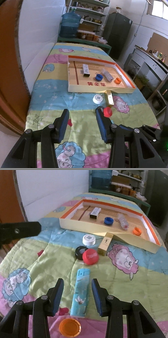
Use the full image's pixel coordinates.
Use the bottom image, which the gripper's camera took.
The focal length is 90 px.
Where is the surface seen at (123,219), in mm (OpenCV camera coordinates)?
(132, -114, 251)

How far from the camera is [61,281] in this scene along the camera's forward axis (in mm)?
109

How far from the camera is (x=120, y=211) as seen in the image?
34.2 centimetres

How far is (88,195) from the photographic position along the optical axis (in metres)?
0.57

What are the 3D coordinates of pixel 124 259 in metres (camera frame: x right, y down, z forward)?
(0.088, 0.011, 0.176)

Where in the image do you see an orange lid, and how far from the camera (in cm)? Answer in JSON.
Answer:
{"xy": [69, 327], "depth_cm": 8.8}

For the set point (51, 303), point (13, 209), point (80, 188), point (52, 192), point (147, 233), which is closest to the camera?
point (51, 303)

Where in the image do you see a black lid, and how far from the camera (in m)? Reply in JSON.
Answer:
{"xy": [80, 251], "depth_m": 0.170}

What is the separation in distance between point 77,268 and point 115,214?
0.950ft

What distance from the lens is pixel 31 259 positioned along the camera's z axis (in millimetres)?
165

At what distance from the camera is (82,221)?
0.20 meters

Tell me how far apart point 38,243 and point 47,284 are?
11.6 centimetres

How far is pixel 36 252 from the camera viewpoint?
0.580ft

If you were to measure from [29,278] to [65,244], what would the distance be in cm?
10.8

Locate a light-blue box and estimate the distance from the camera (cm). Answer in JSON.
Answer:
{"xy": [80, 292], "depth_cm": 11.9}

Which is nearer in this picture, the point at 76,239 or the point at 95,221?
the point at 76,239

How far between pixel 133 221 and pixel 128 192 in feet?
2.92

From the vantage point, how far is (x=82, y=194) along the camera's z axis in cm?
59.7

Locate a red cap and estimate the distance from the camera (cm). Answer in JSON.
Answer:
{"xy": [90, 256], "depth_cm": 15.6}

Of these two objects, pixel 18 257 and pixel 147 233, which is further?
pixel 147 233

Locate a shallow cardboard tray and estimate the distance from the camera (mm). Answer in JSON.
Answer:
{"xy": [80, 225], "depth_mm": 214}

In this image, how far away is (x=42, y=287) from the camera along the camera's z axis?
0.13 m

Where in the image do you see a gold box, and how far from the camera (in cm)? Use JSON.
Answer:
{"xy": [104, 246], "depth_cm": 17.5}
